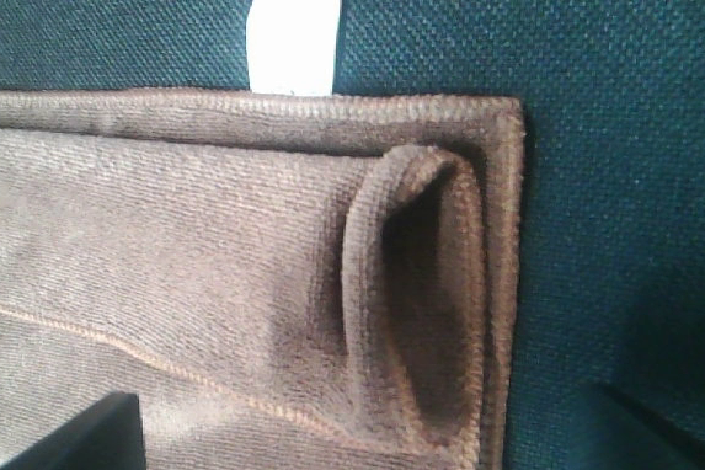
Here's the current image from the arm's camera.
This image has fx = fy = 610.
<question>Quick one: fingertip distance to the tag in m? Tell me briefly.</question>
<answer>approx 0.093 metres</answer>
